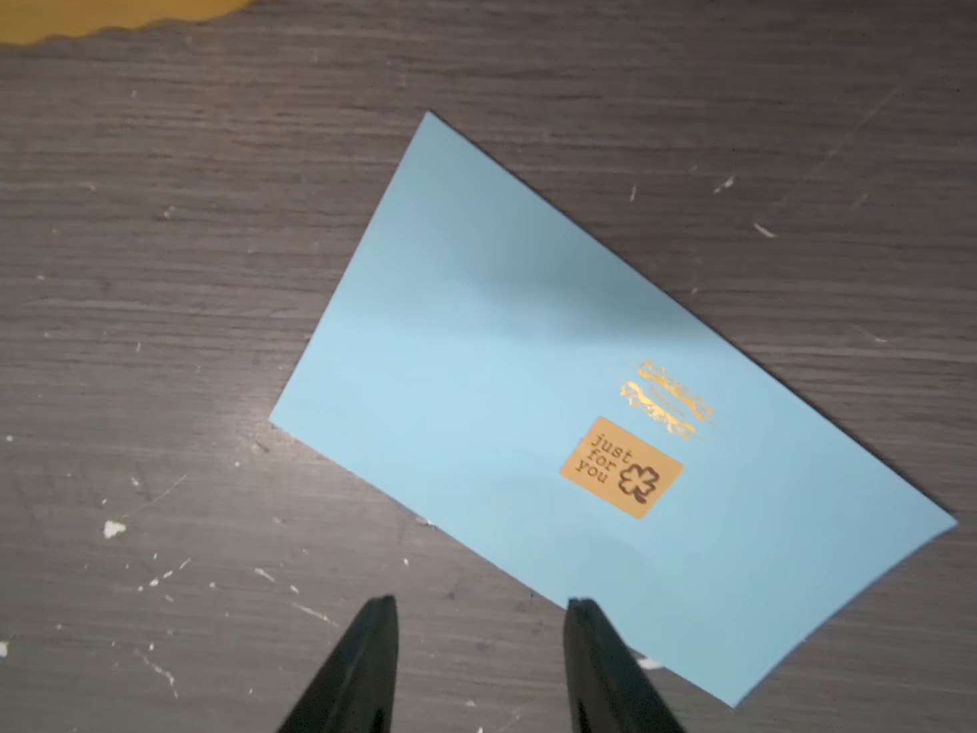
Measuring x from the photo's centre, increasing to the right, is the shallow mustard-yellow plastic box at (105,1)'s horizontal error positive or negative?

negative

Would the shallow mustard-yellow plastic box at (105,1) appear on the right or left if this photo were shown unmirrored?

left

